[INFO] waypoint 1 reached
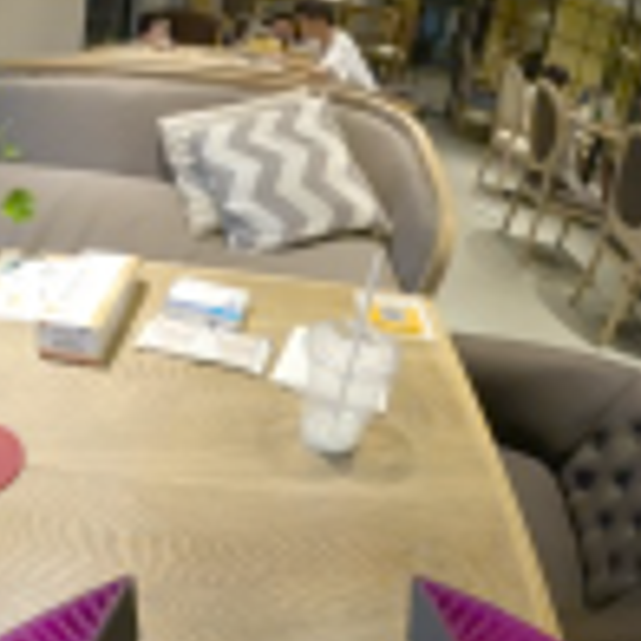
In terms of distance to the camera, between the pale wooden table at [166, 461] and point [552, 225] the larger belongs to point [552, 225].
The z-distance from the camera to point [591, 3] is 5.15 m.
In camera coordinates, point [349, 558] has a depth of 0.44 m.
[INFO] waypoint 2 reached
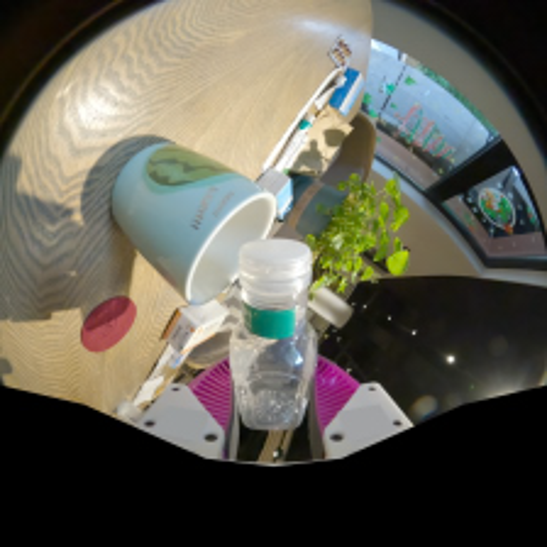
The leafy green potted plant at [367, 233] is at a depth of 0.41 m.
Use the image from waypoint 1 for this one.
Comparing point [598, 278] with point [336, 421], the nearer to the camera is point [336, 421].
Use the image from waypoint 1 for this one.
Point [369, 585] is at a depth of 0.42 m.
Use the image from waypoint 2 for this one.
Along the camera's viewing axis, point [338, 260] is 0.41 m out.
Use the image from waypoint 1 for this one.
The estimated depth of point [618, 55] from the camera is 5.39 m.
